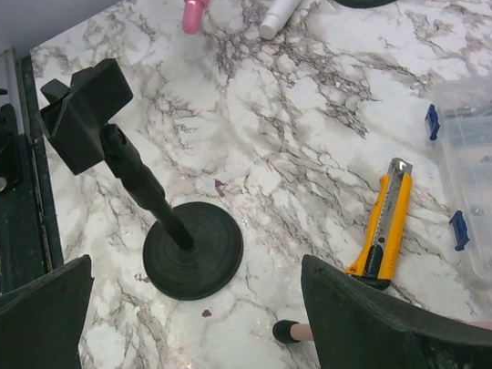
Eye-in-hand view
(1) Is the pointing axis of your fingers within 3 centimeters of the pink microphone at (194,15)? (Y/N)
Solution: N
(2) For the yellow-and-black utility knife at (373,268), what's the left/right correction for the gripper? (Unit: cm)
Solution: For the yellow-and-black utility knife at (373,268): 14.9 centimeters to the right.
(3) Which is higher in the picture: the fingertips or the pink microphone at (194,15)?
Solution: The pink microphone at (194,15) is higher in the picture.
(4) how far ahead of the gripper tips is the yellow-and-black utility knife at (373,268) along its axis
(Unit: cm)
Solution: Still 8.4 centimeters.
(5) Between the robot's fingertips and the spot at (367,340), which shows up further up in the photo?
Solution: In the photo, the robot's fingertips appear further up.
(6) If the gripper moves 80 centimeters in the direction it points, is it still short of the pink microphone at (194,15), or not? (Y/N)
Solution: N
